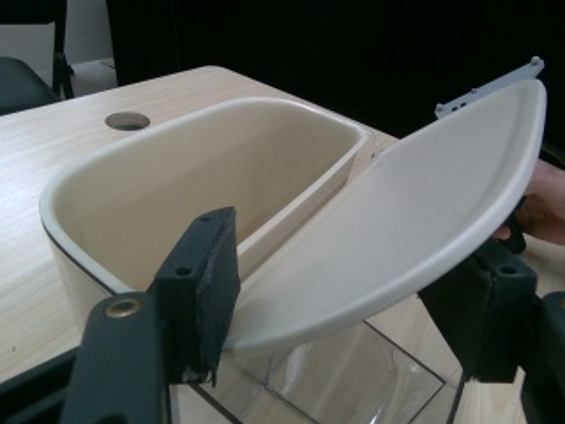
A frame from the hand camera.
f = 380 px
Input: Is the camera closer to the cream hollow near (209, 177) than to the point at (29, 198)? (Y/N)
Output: Y
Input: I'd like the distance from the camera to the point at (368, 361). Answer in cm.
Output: 25.7 centimetres
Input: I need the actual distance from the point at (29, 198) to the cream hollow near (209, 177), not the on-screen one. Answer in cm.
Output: 21.2 centimetres
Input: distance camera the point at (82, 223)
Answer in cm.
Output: 14.7 centimetres
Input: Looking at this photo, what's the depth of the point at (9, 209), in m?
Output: 0.315 metres
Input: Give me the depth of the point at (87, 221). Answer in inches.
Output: 5.9 inches
